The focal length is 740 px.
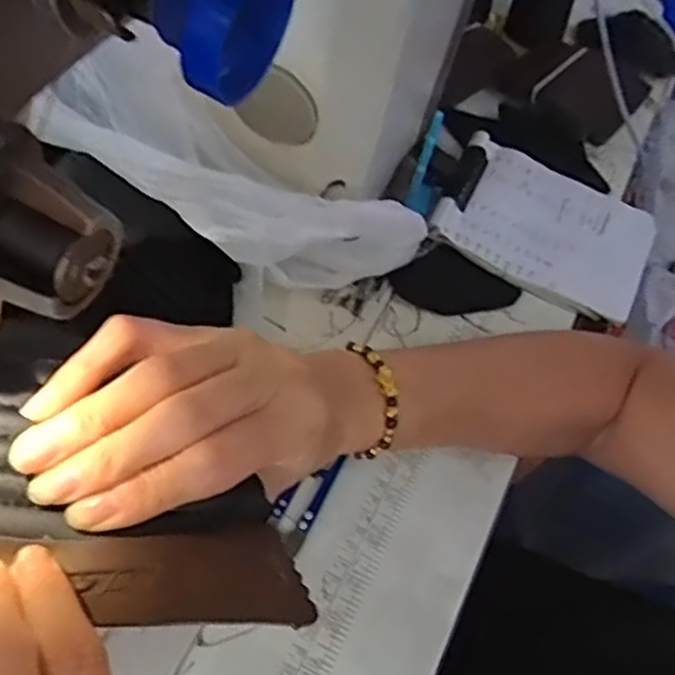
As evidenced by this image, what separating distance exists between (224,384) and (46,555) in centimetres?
7.0

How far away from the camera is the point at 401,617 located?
38.4 centimetres

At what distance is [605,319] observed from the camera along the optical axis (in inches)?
19.05

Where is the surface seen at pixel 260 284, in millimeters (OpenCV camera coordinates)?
(-46, -32, 448)

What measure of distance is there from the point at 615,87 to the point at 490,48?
0.102 metres

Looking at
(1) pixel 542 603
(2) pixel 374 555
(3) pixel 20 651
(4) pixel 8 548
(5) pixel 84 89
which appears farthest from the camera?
(1) pixel 542 603

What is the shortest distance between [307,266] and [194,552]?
0.830ft

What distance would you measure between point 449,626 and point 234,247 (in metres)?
0.226

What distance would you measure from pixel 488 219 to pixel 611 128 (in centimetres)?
14.5

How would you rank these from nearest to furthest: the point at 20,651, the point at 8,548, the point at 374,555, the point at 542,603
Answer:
the point at 20,651 < the point at 8,548 < the point at 374,555 < the point at 542,603

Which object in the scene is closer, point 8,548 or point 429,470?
point 8,548

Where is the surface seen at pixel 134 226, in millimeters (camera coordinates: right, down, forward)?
(-103, -56, 374)

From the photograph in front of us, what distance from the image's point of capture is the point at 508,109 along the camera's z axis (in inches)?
22.99

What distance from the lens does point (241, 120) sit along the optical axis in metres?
0.389

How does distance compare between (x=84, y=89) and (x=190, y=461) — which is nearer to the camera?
(x=190, y=461)

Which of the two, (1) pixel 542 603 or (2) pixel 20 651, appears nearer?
(2) pixel 20 651

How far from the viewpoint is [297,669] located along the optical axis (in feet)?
1.210

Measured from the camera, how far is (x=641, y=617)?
0.482 m

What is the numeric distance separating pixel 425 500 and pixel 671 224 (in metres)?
0.647

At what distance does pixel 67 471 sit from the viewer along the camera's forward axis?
22.0cm

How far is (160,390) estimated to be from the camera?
22.1cm

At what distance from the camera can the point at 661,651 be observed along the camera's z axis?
0.472 m

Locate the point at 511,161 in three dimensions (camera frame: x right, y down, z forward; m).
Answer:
(0.127, -0.129, 0.538)
